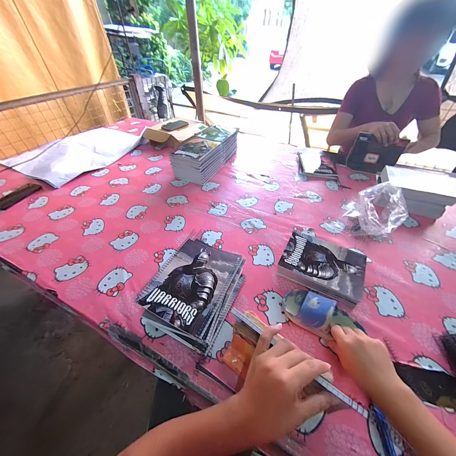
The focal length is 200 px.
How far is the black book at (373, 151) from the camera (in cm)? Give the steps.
Opposite edges: (345, 164), (409, 141)
Physical size ≈ 32.2 cm
Size in the image = √((409 − 345)² + (164 − 141)²) = 68 px
Distance from the camera = focal length × physical size / size in the image = 200 × 32.2 / 68 = 94.7 cm
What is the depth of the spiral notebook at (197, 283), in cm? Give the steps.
Opposite edges: (220, 250), (170, 327)
Physical size ≈ 21.0 cm
Size in the image = √((220 − 170)² + (327 − 250)²) = 92 px
Distance from the camera = focal length × physical size / size in the image = 200 × 21.0 / 92 = 45.7 cm
